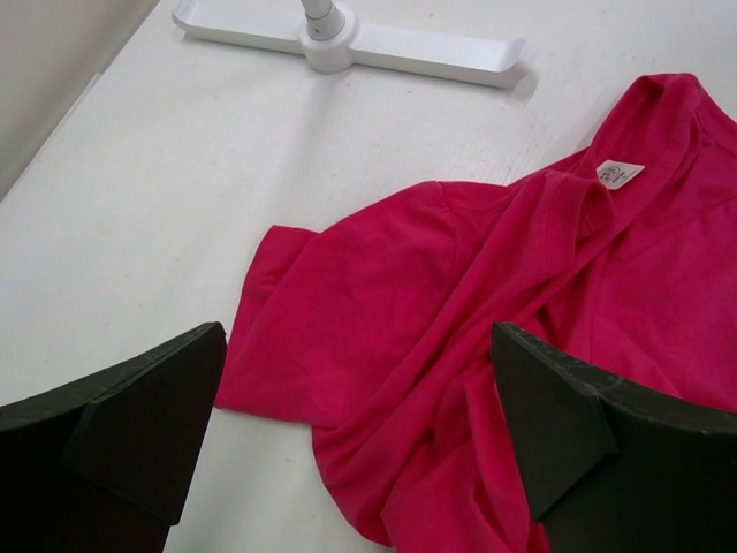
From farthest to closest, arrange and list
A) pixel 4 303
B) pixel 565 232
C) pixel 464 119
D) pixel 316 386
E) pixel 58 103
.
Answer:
pixel 58 103 → pixel 4 303 → pixel 464 119 → pixel 316 386 → pixel 565 232

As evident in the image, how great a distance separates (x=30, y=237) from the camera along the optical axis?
17.48 inches

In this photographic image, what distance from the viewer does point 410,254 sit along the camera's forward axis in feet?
1.056

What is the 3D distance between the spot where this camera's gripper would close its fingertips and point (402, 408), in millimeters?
146

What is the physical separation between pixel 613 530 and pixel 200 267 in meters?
0.365

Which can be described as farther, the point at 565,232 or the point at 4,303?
the point at 4,303

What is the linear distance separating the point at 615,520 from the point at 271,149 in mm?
393

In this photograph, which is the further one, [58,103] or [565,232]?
[58,103]

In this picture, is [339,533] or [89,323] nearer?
[339,533]

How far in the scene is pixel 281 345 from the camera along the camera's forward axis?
32.9cm

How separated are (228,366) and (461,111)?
278 millimetres

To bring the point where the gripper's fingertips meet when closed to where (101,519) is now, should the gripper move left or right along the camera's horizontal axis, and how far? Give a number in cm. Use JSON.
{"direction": "left", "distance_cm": 4.5}

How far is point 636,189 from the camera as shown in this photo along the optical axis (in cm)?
29.7

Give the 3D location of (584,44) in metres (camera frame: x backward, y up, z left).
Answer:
(-0.367, 0.196, -0.175)

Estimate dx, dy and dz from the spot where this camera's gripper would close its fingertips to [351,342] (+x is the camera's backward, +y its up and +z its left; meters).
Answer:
(-0.169, -0.026, 0.008)

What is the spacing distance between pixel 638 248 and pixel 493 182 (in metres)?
0.111

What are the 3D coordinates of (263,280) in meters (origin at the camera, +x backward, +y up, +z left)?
(-0.360, 0.002, 0.087)

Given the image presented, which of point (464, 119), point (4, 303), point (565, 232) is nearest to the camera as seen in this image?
point (565, 232)

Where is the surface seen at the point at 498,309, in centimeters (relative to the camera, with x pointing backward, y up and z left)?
(-27.9, -1.6, -7.8)

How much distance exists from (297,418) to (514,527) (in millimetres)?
157

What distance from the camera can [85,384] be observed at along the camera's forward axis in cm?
9.4

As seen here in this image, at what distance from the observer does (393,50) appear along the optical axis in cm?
38.7

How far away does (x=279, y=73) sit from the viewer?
0.436 m

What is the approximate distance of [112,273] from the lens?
405mm

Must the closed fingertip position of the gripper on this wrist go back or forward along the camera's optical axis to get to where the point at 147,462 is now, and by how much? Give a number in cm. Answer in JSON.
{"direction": "back", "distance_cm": 4.8}

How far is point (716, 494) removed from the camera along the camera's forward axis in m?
0.055

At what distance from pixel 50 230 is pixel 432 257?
1.257 feet
